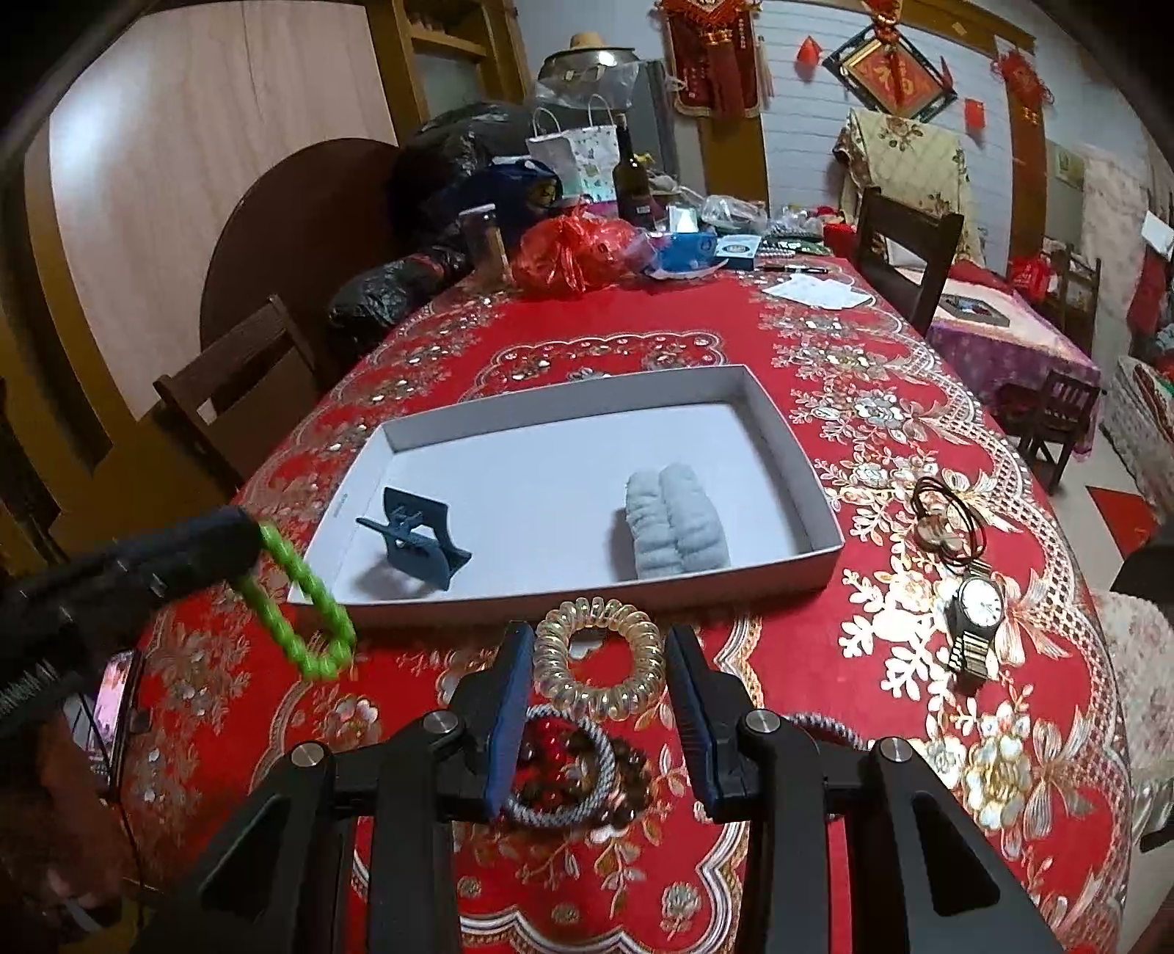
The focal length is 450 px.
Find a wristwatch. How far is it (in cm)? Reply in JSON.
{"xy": [976, 607], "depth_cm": 18.2}
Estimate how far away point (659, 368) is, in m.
0.440
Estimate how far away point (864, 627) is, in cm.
20.7
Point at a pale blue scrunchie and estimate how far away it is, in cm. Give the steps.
Pixel: (674, 525)
Opposite edges: (629, 528), (716, 512)
Apparent span = √((716 − 629)² + (528 − 512)²) = 88 px
Real span ≈ 4.8 cm
Depth = focal length × real span ÷ apparent span = 450 × 4.8 ÷ 88 = 24.5 cm
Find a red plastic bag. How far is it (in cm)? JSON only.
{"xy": [577, 253], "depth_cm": 64.8}
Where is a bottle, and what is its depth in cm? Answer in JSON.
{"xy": [633, 194], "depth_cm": 77.8}
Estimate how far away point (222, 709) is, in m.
0.228
